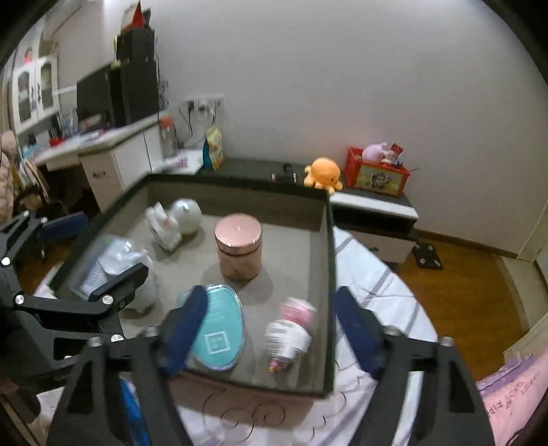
Operator: Now find how far the spot at pixel (179,184) is from the teal oval case at (219,329).
Robot: Approximately 22.5 cm.
Operator: Now find how far the striped bedsheet at (377,292) is from the copper-pink lidded jar at (238,250).
Robot: Approximately 15.6 cm.
Operator: Now find how far the orange octopus at (324,173) is from the spot at pixel (222,360).
Robot: Approximately 91.0 cm.
Operator: Now find how far the spot at pixel (369,73) is from the spot at pixel (226,384).
Robot: Approximately 125.8 cm.
Operator: Now find how far the spot at pixel (106,223) is from the spot at pixel (264,247).
Robot: Approximately 20.9 cm.
Operator: Tell me: the teal oval case at (219,329) or the copper-pink lidded jar at (238,250), which is nearer the camera?
Robot: Pretty sure it's the teal oval case.
Operator: How far back from the lens is the striped bedsheet at (377,292)?
Robot: Around 20.7 cm.
Operator: How far off is the orange octopus at (324,173) from whoever took this picture?
Robot: Roughly 91.0 cm.
